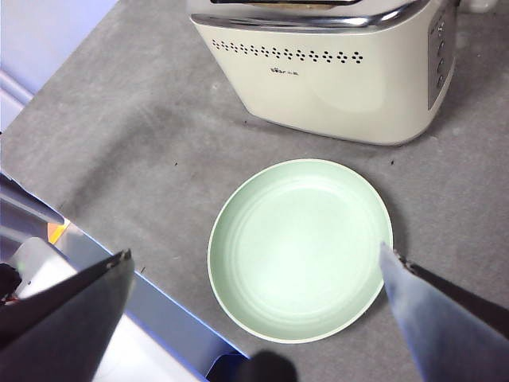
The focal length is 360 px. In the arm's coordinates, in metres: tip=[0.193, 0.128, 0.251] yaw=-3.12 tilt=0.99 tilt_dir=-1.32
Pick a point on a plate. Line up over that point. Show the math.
Plate: pixel (301, 247)
Going straight down, the gripper lands at: (348, 359)
Error right in the picture ≈ -0.035 m
Error up in the picture ≈ 0.111 m
Picture right, in the arm's axes = (cos(yaw), sin(yaw)) = (cos(-3.12), sin(-3.12)) = (-1.000, -0.022)
Picture up, in the arm's axes = (-sin(yaw), cos(yaw)) = (0.022, -1.000)
Move = error right * picture right + error up * picture up = -0.035 * (-1.000, -0.022) + 0.111 * (0.022, -1.000) = (0.037, -0.110) m
New position = tip + move = (0.193, 0.128) + (0.037, -0.110) = (0.230, 0.018) m
Distance to move = sqrt(0.037^2 + (-0.110)^2) = 0.116 m
Lined up to begin with (within 0.02 m)? 0.116 >= 0.02, so no
